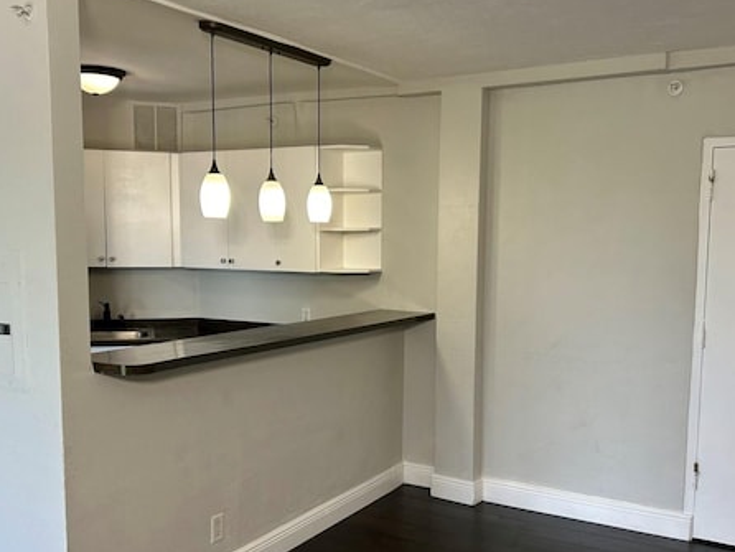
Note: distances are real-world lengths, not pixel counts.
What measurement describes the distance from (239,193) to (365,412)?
1623 millimetres

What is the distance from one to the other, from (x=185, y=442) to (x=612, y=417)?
2287 millimetres

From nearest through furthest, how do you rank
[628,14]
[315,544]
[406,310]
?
[628,14] → [315,544] → [406,310]

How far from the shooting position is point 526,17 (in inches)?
122

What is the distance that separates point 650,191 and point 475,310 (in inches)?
44.1

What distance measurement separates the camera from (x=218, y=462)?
129 inches

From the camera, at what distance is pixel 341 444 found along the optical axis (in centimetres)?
414

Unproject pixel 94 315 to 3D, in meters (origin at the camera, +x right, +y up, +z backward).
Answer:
(-1.89, -0.28, -5.26)

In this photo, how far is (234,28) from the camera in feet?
10.8

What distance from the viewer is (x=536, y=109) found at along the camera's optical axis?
13.8 feet

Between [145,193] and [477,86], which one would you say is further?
[145,193]

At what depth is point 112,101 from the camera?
511cm

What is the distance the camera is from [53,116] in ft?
8.40

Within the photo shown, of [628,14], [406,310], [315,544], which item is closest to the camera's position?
[628,14]

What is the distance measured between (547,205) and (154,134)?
106 inches

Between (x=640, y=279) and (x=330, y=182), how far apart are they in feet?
6.25

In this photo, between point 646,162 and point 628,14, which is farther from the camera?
point 646,162

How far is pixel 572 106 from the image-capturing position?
4.11 meters

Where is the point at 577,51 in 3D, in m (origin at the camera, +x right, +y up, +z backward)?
(1.01, 1.08, -3.70)

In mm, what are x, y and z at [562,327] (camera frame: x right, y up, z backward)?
(1083, -284, -4170)

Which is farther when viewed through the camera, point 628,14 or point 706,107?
point 706,107

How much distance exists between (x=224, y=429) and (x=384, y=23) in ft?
6.11

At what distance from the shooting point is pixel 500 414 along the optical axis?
439 cm
